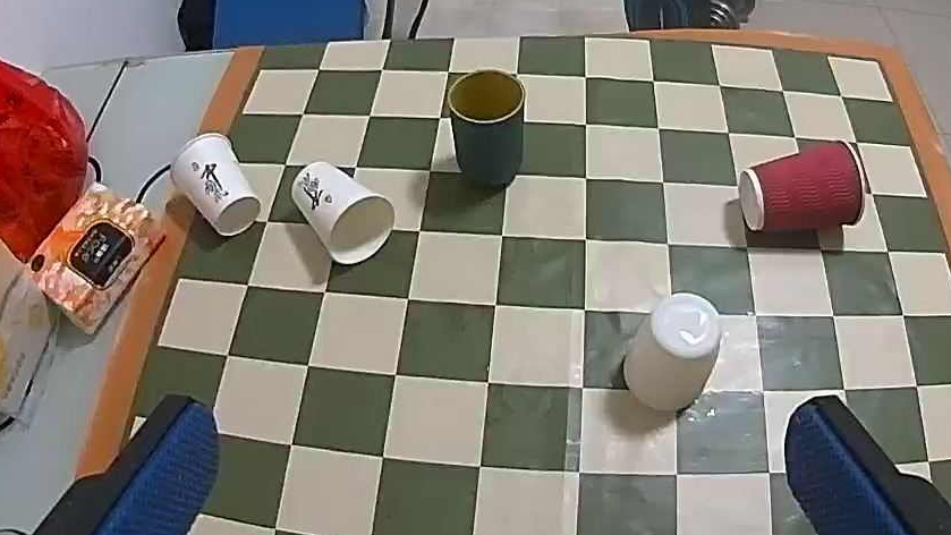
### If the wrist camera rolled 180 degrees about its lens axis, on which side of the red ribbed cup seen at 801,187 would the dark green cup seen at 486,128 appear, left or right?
Right

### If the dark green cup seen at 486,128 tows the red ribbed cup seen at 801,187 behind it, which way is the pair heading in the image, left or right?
Left

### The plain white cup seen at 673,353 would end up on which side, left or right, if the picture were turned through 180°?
Left

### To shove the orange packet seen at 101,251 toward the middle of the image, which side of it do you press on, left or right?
Left

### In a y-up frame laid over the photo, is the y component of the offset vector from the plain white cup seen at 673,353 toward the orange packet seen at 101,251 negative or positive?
Positive

